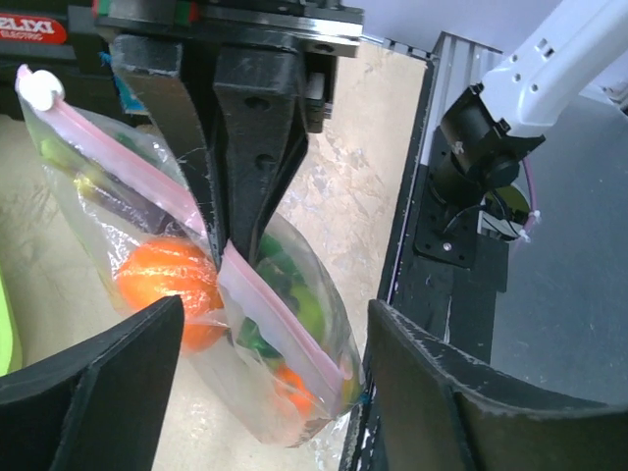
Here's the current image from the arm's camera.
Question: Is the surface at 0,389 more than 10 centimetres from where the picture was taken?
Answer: nope

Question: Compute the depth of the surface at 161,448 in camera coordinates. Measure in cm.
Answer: around 36.2 centimetres

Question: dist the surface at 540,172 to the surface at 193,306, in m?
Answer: around 0.525 metres

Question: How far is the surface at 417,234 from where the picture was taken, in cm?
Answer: around 49.5 centimetres

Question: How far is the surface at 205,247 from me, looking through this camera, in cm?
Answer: around 20.5 centimetres

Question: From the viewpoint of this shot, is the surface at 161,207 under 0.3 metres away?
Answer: yep

